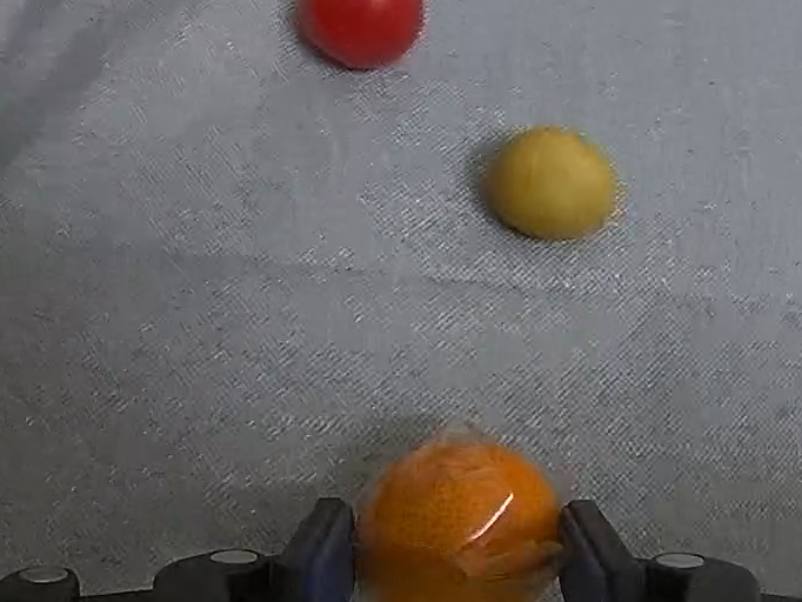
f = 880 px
The width across the yellow fruit works out to 0.030 metres.
Relative to the camera, the red tomato sits at a depth of 0.208 metres.
Along the camera's viewing axis, the orange mandarin is 0.142 metres out.
Out of the yellow fruit and the grey cloth, the one further from the camera is the grey cloth.
